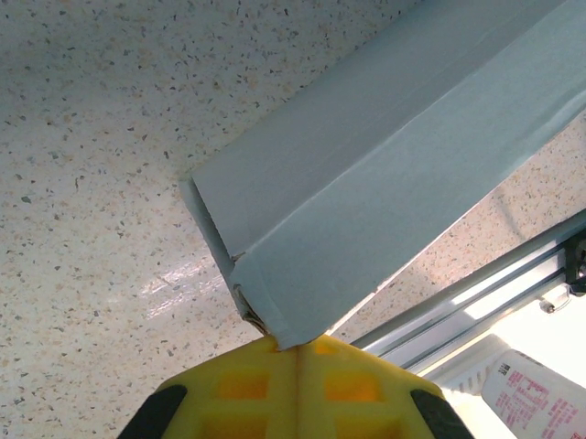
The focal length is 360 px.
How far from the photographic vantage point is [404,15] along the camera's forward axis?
22.1cm

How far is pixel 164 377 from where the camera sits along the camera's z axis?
0.776 ft

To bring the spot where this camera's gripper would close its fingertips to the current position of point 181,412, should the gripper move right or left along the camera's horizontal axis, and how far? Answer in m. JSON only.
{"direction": "left", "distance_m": 0.019}

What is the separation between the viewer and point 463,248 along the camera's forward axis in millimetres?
298

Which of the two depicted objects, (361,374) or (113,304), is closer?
(361,374)

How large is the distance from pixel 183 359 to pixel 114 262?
0.083m

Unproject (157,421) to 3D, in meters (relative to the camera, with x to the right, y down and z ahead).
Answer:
(-0.021, 0.031, 0.054)

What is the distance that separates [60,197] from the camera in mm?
186

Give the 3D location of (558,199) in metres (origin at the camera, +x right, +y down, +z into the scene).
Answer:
(0.242, -0.018, 0.322)

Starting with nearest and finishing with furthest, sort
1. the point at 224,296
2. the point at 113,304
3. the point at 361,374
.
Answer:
1. the point at 361,374
2. the point at 113,304
3. the point at 224,296

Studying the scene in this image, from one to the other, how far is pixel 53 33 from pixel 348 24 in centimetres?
15.5

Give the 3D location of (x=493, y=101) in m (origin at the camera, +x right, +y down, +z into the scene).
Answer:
(0.060, -0.035, 0.105)

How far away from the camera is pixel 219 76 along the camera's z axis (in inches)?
7.69

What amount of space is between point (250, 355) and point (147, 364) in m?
0.189

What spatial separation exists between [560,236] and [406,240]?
0.335 meters

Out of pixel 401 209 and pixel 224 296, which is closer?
pixel 401 209

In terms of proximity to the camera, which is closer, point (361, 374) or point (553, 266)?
point (361, 374)

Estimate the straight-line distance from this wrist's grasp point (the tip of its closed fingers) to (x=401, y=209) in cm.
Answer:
4.6

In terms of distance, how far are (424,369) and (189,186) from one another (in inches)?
10.61

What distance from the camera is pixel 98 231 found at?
0.197 m

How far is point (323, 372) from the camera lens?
0.069m

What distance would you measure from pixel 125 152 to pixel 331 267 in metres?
0.150

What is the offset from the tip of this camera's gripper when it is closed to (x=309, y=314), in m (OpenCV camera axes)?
(0.003, -0.011, -0.007)

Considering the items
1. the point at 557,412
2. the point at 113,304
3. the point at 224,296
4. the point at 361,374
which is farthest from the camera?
the point at 557,412

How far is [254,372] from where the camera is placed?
70mm

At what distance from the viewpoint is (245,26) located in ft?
0.632

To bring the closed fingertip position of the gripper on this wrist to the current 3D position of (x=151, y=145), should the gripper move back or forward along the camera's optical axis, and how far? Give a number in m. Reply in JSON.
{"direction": "forward", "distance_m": 0.101}
